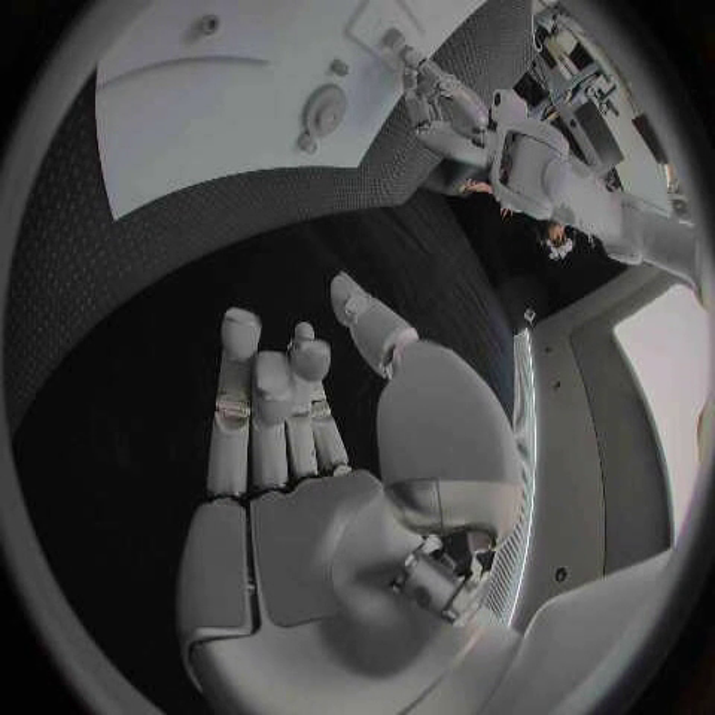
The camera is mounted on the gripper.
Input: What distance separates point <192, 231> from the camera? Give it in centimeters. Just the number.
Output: 19.9
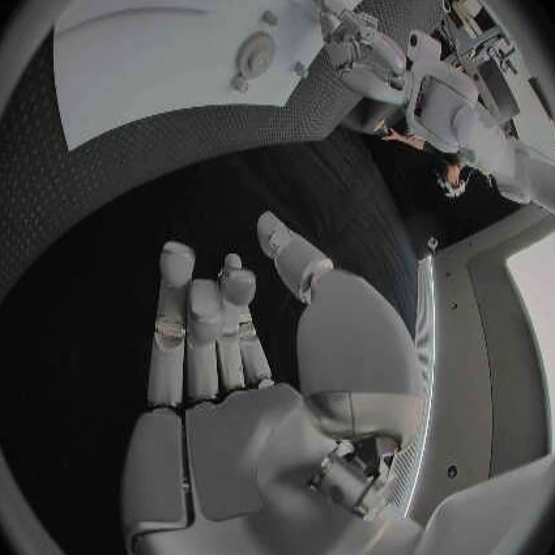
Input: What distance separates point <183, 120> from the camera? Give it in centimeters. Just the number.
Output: 20.8
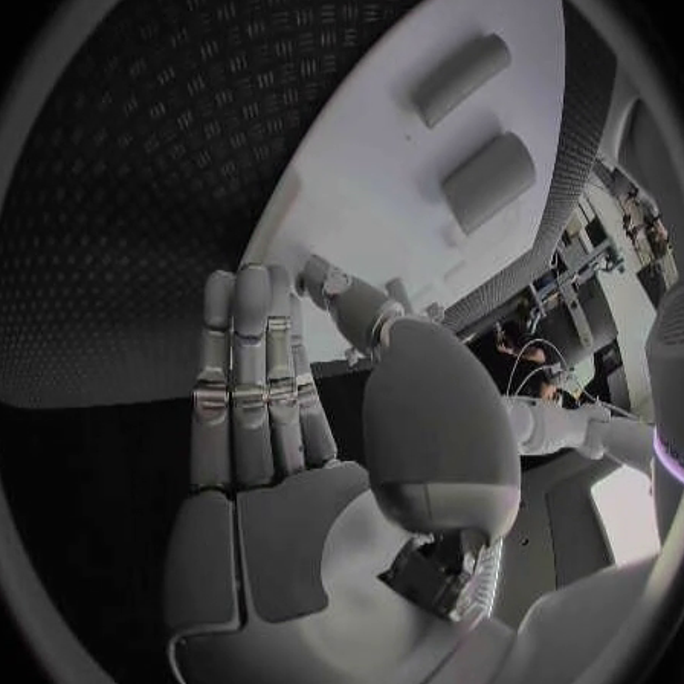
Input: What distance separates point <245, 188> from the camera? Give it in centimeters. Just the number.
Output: 8.5
